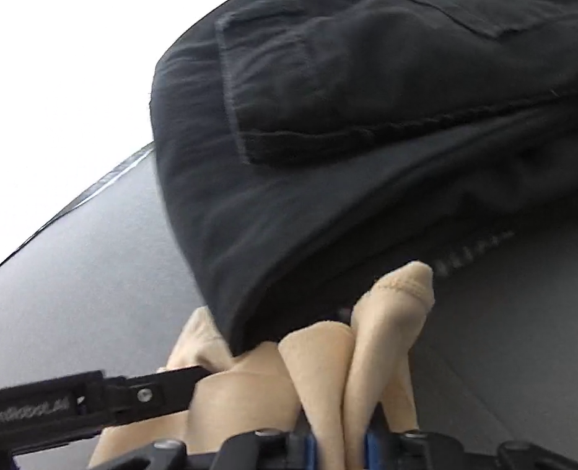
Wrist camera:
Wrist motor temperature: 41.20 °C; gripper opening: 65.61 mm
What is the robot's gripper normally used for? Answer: It is used for grasping and moving objects.
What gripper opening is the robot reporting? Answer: The reported gripper opening is 65.61 mm.
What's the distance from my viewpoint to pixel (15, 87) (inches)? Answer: about 18.2 inches
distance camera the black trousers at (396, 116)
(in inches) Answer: about 8.5 inches
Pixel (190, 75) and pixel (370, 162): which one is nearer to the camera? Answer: pixel (370, 162)
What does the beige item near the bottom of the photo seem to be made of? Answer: Soft, stretchy fabric
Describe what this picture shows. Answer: A close-up view shows a dark garment with a stitched pocket and a bunched beige fabric item on a grey surface, with parts of a black gripper at the bottom edge.
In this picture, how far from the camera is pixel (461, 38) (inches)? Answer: about 8.8 inches
